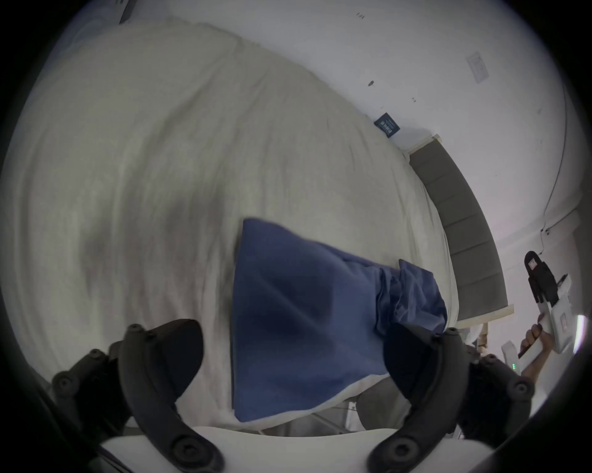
closer to viewer the spot at pixel (332, 204) vs the spot at pixel (169, 144) ... The spot at pixel (169, 144)
camera-to-spot at pixel (237, 243) distance ... 0.138 metres
Euclidean the spot at pixel (332, 204)–the spot at pixel (279, 184) ... 0.087 metres
the spot at pixel (180, 104) observed depth ... 0.138 metres
nearest to cam (the spot at pixel (279, 184)|the spot at pixel (175, 301)) ... The spot at pixel (175, 301)
estimated depth of the spot at pixel (417, 161) ... 0.955 metres
